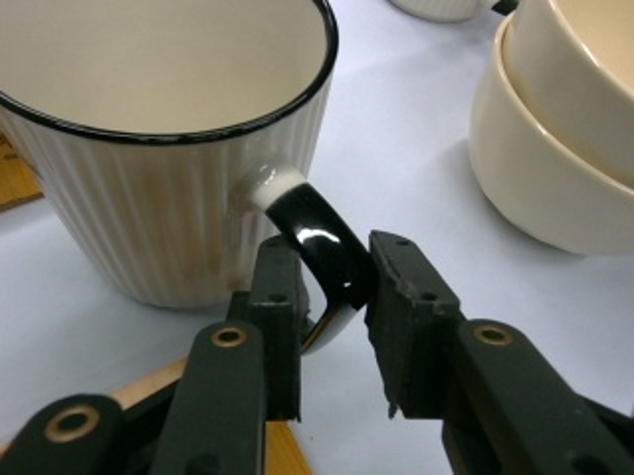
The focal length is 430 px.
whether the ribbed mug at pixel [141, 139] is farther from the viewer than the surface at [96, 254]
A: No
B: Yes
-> A
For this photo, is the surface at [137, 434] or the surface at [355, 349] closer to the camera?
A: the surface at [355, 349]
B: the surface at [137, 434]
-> B
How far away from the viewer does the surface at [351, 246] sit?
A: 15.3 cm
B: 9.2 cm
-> B
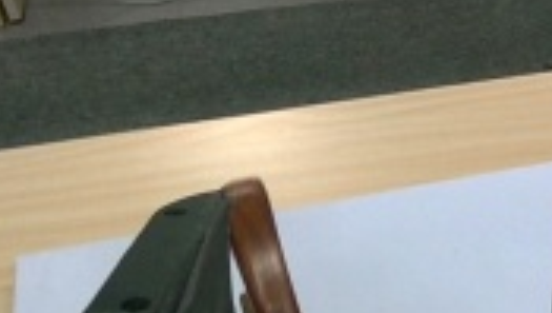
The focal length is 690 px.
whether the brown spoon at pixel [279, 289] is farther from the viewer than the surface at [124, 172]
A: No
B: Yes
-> A
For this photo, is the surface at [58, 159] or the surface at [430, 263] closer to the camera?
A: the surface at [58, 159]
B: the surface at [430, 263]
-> B
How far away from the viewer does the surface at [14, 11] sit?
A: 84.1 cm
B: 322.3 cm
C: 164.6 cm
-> C
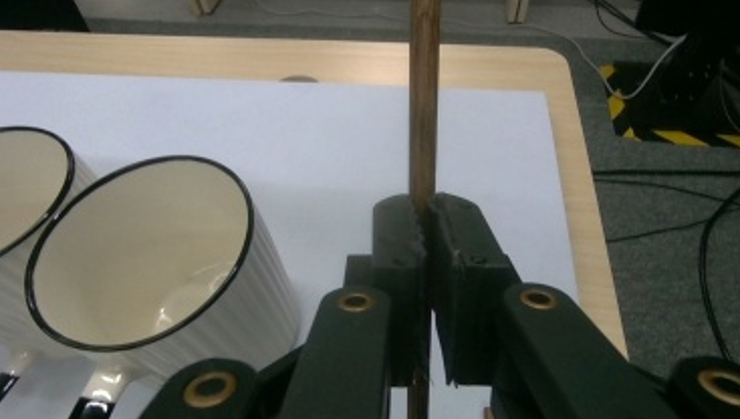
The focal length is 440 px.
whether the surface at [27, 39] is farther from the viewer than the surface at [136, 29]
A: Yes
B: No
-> B
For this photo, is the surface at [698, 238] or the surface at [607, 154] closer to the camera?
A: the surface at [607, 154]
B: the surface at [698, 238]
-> B
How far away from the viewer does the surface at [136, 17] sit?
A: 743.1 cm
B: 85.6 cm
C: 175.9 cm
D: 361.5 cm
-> C
